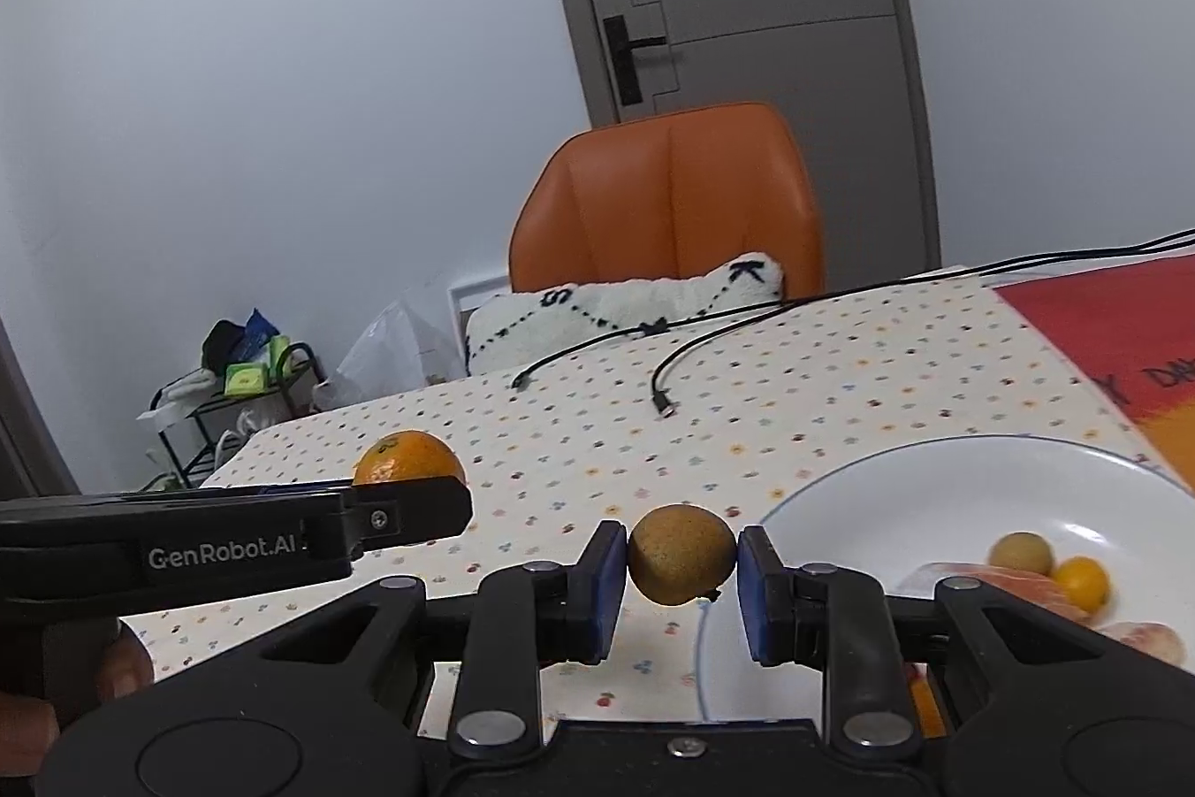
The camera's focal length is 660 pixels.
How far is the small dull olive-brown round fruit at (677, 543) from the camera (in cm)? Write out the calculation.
True size ≈ 2.0 cm
Opposite edges: (662, 507), (699, 596)
Size in pixels = √((699 − 662)² + (596 − 507)²) = 96 px
Distance = focal length × true size ÷ size in pixels = 660 × 2.0 ÷ 96 = 13.8 cm
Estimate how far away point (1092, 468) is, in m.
0.246
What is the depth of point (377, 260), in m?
1.734
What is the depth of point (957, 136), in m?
1.482
